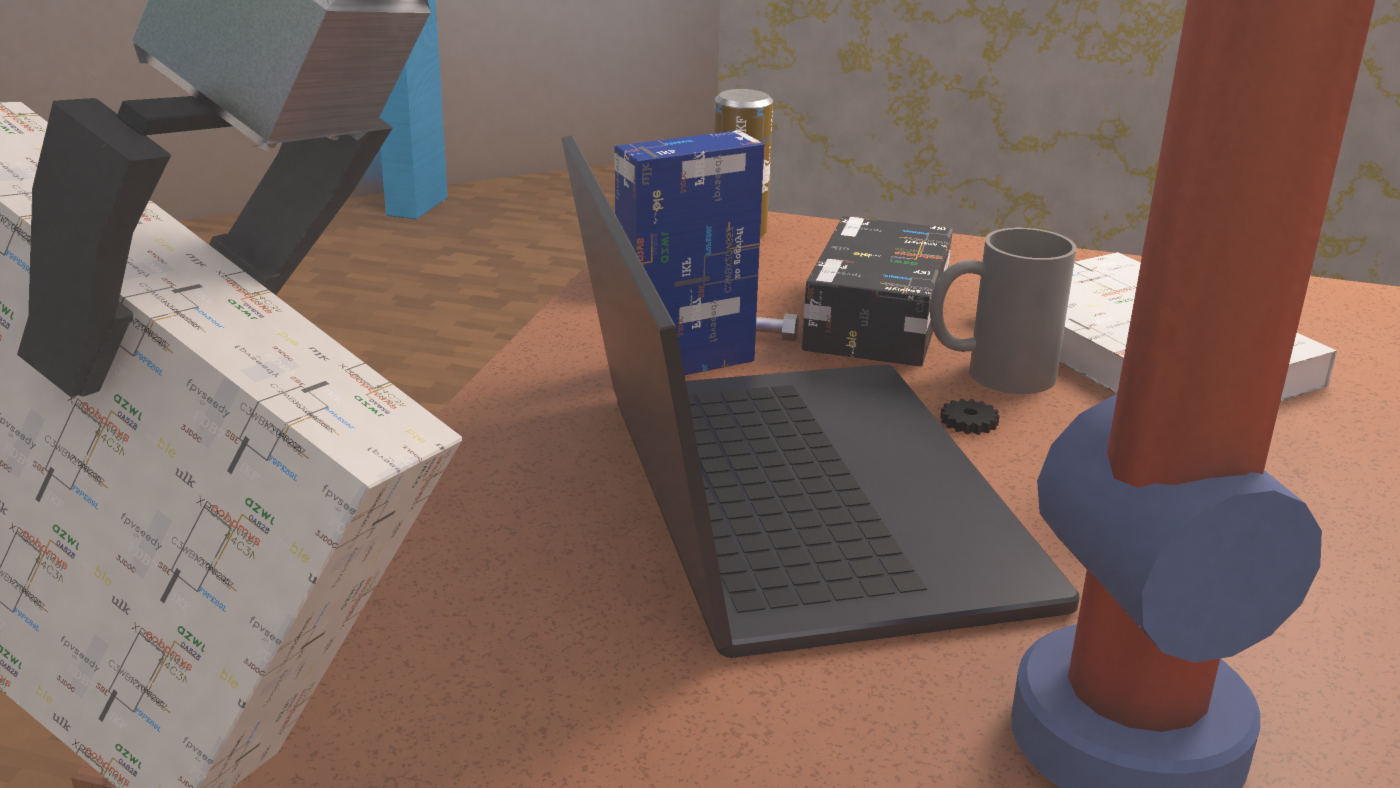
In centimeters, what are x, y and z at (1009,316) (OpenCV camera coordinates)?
(22.6, -5.6, 102.6)

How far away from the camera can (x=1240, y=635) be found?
623mm

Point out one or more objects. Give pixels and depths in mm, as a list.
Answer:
- laptop (805, 484): 898 mm
- mug (1014, 309): 1022 mm

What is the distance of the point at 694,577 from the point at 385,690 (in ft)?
0.577

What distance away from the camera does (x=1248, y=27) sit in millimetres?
519

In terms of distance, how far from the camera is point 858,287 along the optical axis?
1073 mm

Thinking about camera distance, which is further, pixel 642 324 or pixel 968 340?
pixel 968 340

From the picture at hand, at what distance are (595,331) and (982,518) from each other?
391mm

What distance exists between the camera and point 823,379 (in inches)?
40.82

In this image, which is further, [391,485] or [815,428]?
[815,428]

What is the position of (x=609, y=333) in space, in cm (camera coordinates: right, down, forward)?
(-6.0, -4.0, 93.5)

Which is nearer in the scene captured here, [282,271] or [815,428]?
[282,271]

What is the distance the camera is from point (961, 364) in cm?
109.3

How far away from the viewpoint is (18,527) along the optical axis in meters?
0.479

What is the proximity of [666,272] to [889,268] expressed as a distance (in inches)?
7.74

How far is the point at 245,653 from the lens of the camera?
460 mm

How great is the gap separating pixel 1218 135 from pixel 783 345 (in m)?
0.596

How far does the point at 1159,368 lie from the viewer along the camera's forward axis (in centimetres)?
58.8
